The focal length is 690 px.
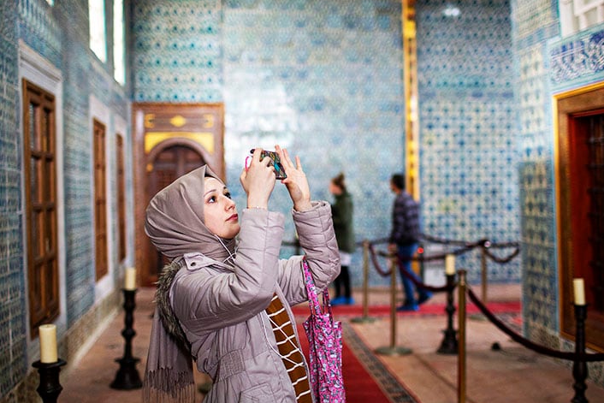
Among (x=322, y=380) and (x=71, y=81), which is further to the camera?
(x=71, y=81)

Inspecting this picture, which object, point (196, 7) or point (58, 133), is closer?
point (58, 133)

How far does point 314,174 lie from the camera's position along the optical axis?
10.3m

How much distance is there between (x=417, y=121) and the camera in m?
10.4

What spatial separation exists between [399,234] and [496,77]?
371 cm

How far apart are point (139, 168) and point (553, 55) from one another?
6.31 meters

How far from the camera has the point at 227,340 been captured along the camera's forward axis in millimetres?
2030

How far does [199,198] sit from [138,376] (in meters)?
3.67

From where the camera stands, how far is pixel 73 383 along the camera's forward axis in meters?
5.32

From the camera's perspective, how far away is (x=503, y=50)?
10.6 meters

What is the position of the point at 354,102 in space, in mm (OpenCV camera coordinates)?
(785, -1482, 10341)

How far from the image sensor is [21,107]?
420 cm

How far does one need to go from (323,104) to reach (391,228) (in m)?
2.10

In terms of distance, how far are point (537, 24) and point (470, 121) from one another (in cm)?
465

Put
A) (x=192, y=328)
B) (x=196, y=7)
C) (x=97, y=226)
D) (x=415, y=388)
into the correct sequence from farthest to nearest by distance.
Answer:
1. (x=196, y=7)
2. (x=97, y=226)
3. (x=415, y=388)
4. (x=192, y=328)

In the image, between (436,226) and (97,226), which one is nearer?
(97,226)

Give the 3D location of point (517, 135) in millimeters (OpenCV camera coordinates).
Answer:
(1975, -605, 6365)

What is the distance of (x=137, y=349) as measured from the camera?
21.2ft

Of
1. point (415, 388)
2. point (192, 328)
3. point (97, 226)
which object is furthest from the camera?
point (97, 226)

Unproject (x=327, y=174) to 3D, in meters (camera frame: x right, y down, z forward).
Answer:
(0.37, -0.41, 10.29)

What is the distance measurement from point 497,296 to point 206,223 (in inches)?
316

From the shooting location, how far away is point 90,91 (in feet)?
21.8

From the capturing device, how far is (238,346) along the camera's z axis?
6.60ft
